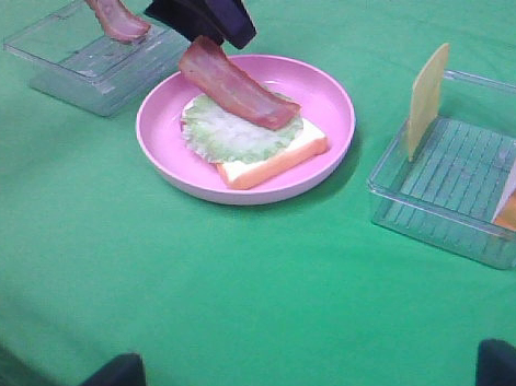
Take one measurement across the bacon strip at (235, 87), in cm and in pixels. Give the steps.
Physical size ≈ 11.7 cm
Edges: (186, 51), (284, 124)
Size in pixels = √((284 − 186)² + (124 − 51)²) = 122 px
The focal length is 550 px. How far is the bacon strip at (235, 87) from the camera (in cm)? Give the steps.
Depth = focal length × physical size / size in pixels = 550 × 11.7 / 122 = 52.7 cm
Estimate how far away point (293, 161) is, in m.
0.50
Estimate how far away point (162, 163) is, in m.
0.50
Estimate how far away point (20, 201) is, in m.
0.48
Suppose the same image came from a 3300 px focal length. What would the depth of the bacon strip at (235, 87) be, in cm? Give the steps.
Depth = focal length × physical size / size in pixels = 3300 × 11.7 / 122 = 316.5 cm
